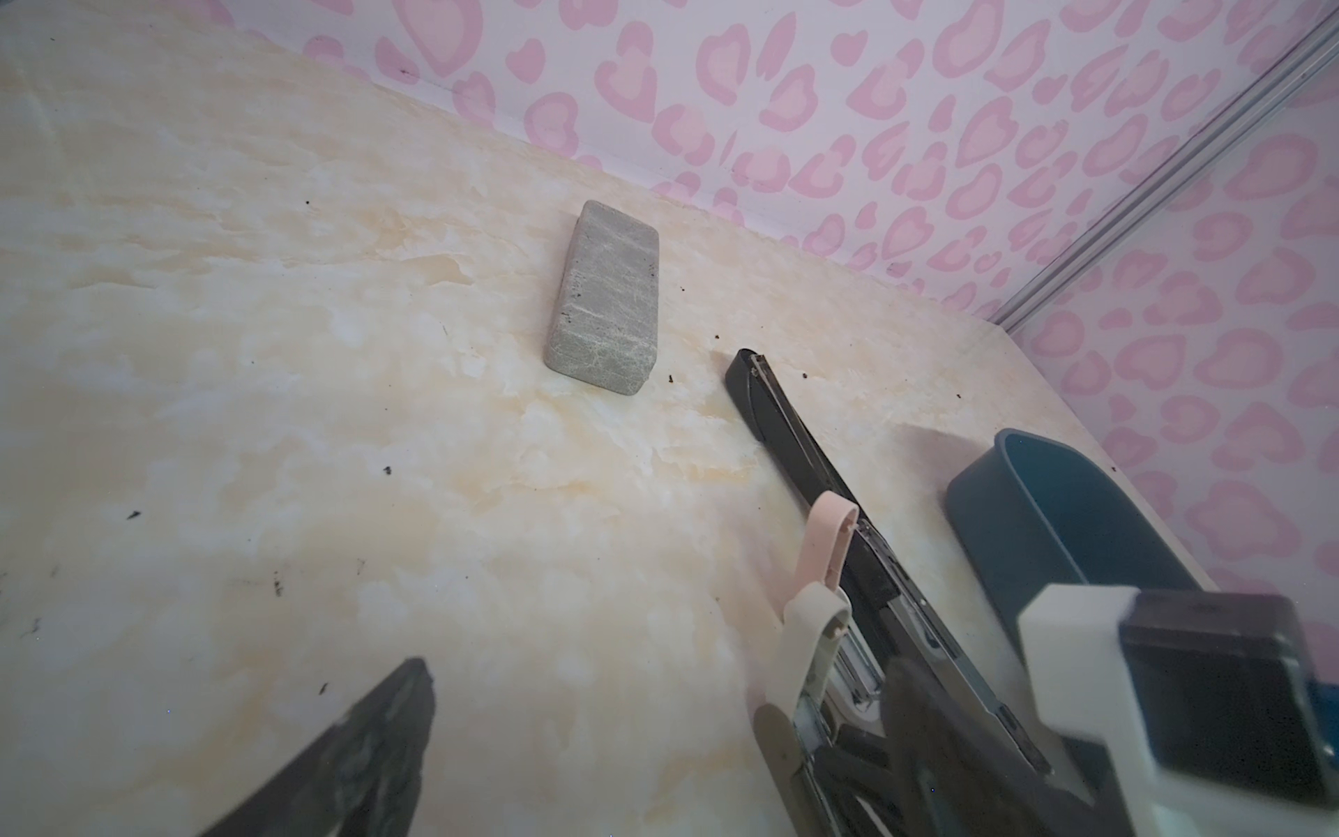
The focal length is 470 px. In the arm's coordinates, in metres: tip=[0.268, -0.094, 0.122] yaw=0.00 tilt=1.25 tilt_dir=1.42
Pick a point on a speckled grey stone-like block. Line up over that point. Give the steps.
Speckled grey stone-like block: at (602, 333)
Spot straight below the gripper: (516, 780)
Error right in the picture ≈ 0.005 m
Error up in the picture ≈ 0.202 m
Picture right, in the arm's axes = (cos(yaw), sin(yaw)) = (cos(0.00), sin(0.00)) = (1.000, 0.000)
Picture up, in the arm's axes = (-sin(yaw), cos(yaw)) = (0.000, 1.000)
Move = error right × picture right + error up × picture up = 0.005 × (1.000, 0.000) + 0.202 × (0.000, 1.000) = (0.005, 0.202) m
Target = tip + move = (0.268, -0.094) + (0.005, 0.202) = (0.273, 0.108) m
Length of the move = √(0.005² + 0.202²) = 0.202 m
Lined up before the move (within 0.02 m)? 0.202 ≥ 0.02, so no
